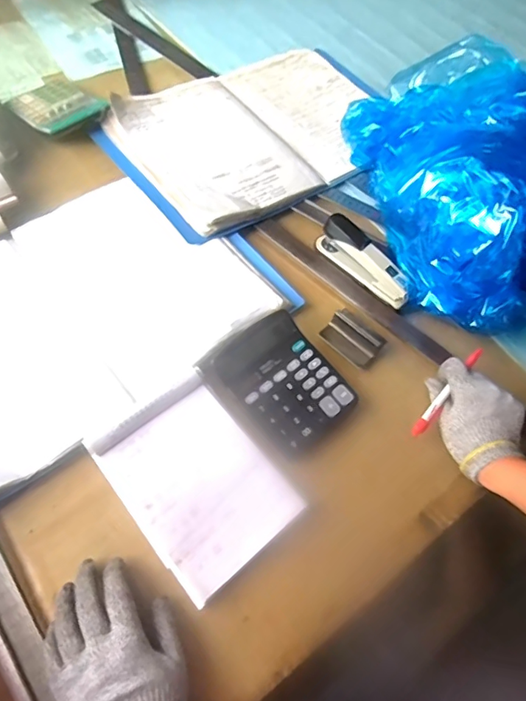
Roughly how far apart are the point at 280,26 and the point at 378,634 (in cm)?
116.1

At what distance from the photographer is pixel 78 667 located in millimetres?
391

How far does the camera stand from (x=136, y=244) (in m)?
0.656

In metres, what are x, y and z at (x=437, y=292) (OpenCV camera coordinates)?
(0.219, -0.073, 0.603)

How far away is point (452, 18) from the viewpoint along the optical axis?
1074mm

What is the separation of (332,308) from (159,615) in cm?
40.6

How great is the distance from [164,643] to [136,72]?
2.994ft

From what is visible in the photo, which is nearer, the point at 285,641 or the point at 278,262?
the point at 285,641

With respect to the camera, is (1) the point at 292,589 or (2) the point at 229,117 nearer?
(1) the point at 292,589

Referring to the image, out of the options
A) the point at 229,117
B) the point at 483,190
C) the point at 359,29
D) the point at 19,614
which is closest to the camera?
the point at 19,614

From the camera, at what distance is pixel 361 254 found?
24.71 inches

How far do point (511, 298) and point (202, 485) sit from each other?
0.414 metres

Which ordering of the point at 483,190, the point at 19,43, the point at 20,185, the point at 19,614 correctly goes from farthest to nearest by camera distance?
the point at 19,43
the point at 20,185
the point at 483,190
the point at 19,614

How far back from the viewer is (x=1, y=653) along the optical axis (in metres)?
0.432

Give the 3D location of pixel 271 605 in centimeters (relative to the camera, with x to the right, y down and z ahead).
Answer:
(0.9, 24.8, 46.5)

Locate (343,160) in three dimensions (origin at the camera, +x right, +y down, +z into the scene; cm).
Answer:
(13.0, -30.6, 77.0)

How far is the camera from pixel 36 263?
63.8cm

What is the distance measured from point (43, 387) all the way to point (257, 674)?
37.3 centimetres

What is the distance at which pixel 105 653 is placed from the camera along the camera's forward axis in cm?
39.2

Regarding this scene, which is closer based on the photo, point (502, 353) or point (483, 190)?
point (483, 190)

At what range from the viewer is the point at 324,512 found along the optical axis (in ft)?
1.647

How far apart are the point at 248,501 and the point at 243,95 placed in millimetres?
710

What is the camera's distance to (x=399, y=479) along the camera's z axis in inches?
21.18
